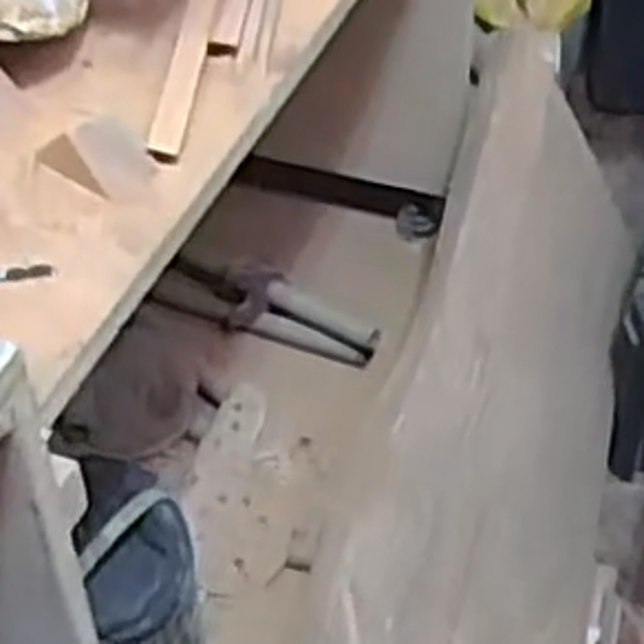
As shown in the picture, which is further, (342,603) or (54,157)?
(342,603)

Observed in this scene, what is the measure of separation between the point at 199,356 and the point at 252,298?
10.4 centimetres

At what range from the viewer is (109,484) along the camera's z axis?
43.36 inches

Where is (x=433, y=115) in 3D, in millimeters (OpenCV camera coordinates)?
(133, -246, 1541)

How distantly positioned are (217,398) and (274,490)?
161 millimetres

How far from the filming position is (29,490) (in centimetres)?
64.6

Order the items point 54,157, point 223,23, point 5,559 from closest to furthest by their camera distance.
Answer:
point 5,559 → point 54,157 → point 223,23

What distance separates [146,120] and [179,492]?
0.521 m

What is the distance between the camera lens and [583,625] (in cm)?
133.3

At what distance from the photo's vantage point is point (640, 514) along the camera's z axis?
1554 millimetres

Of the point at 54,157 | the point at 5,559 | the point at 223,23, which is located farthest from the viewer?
the point at 223,23

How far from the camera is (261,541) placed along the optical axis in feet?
4.121

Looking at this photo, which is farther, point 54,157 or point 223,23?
point 223,23

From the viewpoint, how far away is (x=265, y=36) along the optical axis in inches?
36.83

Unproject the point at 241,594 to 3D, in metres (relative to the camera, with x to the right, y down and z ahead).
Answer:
(-0.075, 0.257, 1.227)

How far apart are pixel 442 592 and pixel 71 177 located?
47.9 centimetres

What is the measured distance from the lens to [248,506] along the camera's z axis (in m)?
1.287

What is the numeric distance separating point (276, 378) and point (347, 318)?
0.113 m

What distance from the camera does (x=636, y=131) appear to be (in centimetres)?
194.3

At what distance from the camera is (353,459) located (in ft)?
4.460

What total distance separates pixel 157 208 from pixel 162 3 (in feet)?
0.713

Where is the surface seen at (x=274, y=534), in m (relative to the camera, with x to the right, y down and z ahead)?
(-0.045, 0.207, 1.263)
